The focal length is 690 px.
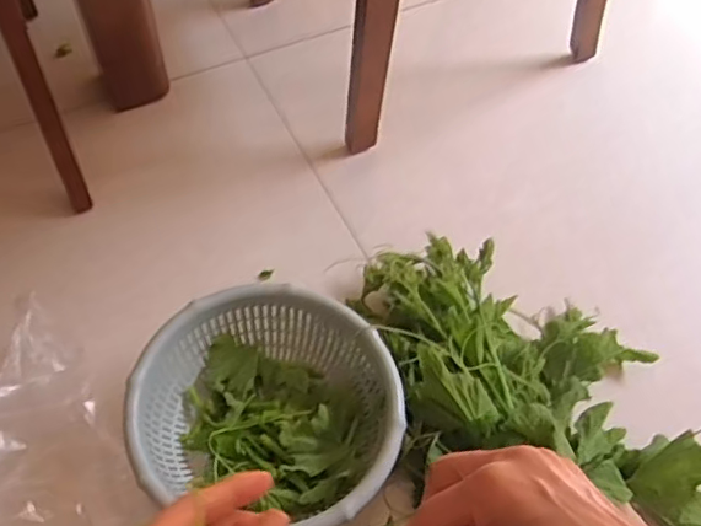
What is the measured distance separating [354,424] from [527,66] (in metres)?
0.845

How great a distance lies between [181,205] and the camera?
998 millimetres

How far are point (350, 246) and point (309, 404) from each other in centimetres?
26.4

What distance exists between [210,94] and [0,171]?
35.7 cm

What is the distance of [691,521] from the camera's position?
2.472 ft

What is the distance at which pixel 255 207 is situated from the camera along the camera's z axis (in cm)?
99.4

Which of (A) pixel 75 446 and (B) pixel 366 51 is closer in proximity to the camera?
(A) pixel 75 446

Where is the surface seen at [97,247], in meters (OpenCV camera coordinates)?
(-0.353, -0.018, 0.963)

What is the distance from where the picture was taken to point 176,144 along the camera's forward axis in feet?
3.434

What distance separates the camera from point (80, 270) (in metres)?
0.942

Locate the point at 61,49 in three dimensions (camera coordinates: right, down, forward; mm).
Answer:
(-476, -344, 1174)

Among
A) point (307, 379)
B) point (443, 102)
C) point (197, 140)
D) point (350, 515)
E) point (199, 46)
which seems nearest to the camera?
point (350, 515)

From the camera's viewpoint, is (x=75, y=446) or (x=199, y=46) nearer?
(x=75, y=446)

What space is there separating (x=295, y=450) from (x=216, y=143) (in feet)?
1.647

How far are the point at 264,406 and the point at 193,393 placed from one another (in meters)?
0.084

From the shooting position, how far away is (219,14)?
125.0cm

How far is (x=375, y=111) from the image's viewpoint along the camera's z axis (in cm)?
99.2

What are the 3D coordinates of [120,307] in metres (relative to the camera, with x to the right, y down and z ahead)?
(-0.306, 0.062, 0.912)

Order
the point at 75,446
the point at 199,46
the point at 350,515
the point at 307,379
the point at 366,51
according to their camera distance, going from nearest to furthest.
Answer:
the point at 350,515 → the point at 75,446 → the point at 307,379 → the point at 366,51 → the point at 199,46

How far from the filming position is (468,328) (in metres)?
0.803

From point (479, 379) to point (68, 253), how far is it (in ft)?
1.906

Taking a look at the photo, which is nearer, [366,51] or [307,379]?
[307,379]

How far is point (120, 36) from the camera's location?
983mm
